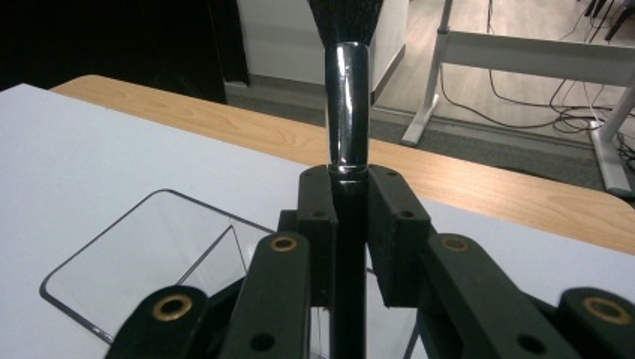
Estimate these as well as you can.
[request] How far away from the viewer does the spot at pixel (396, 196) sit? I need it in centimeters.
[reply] approx. 8.2 cm
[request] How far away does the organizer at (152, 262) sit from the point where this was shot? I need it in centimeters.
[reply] approx. 15.8 cm
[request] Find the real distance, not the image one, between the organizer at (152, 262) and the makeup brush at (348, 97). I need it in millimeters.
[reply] approx. 129 mm
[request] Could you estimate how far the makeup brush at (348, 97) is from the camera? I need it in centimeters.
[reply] approx. 9.0 cm
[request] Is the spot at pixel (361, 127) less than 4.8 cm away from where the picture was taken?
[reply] no
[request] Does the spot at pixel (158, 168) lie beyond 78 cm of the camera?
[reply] no
